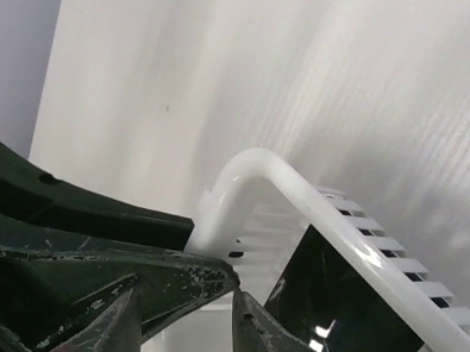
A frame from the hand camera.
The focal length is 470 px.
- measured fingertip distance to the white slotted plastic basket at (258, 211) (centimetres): 4
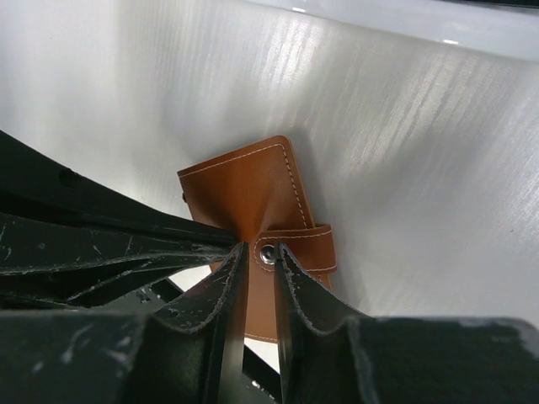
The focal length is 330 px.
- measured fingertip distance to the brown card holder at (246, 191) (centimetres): 3
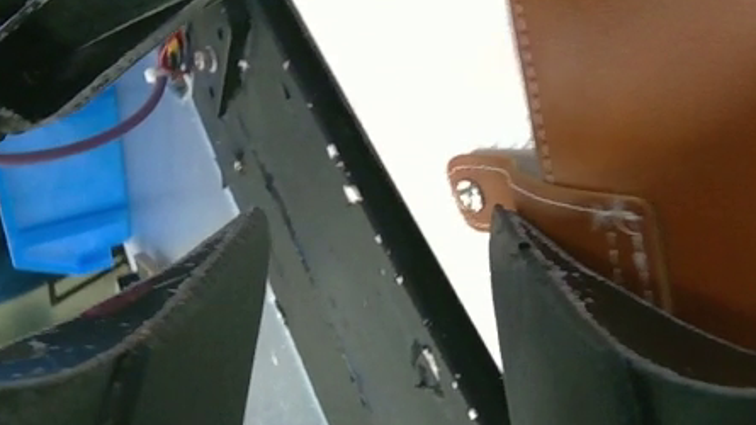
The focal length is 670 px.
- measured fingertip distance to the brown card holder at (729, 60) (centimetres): 8
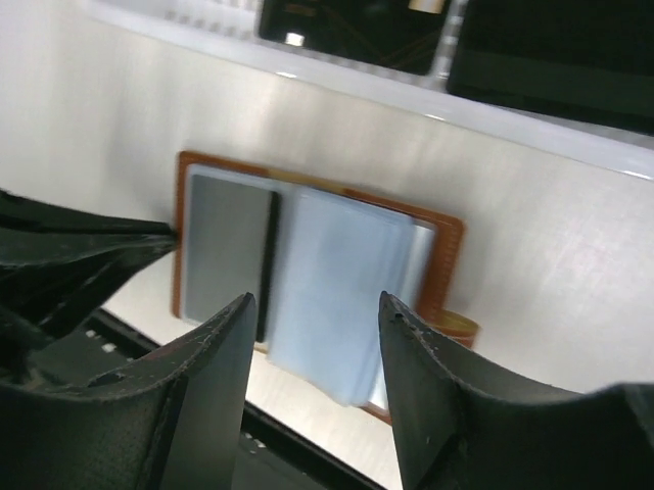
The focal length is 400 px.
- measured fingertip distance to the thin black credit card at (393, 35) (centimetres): 11
